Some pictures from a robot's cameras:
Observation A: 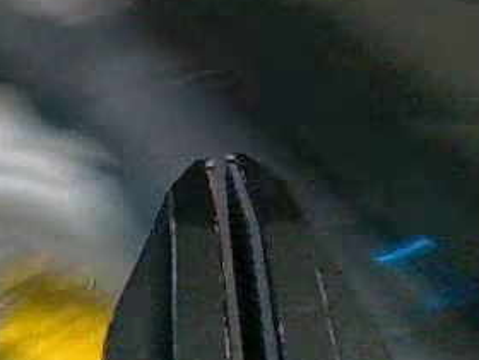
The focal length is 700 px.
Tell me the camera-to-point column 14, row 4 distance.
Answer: 36.6 centimeters
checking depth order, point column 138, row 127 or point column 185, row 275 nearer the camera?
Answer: point column 185, row 275
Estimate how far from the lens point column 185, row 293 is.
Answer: 7.8 centimeters
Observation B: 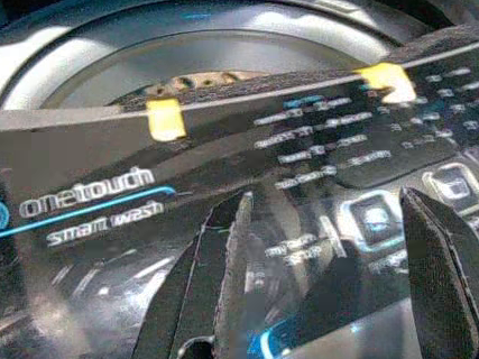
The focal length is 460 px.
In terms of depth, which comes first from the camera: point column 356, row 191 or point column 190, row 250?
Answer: point column 190, row 250
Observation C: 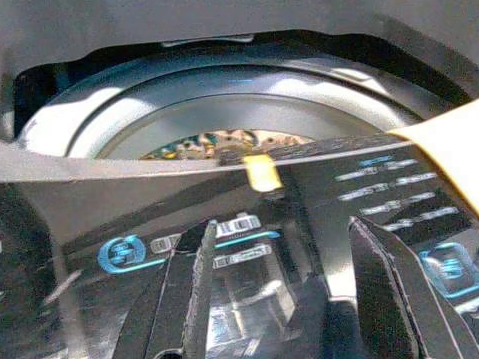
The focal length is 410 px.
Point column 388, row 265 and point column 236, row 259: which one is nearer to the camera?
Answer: point column 388, row 265
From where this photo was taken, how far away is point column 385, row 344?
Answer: 7.9 centimeters
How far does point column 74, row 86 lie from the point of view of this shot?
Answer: 40.9 centimeters
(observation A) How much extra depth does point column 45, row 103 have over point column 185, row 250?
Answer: 33.4 centimeters
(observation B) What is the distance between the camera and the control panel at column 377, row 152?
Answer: 14.8 centimeters
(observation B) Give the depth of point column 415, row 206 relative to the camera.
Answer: 9.7 centimeters
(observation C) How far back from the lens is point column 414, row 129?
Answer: 17.5 centimeters
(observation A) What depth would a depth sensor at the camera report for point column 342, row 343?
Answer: 7.7 centimeters
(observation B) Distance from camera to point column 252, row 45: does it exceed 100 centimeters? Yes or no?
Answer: no
